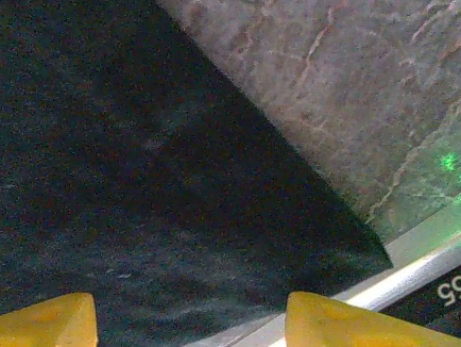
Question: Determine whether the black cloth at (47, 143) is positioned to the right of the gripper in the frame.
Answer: no

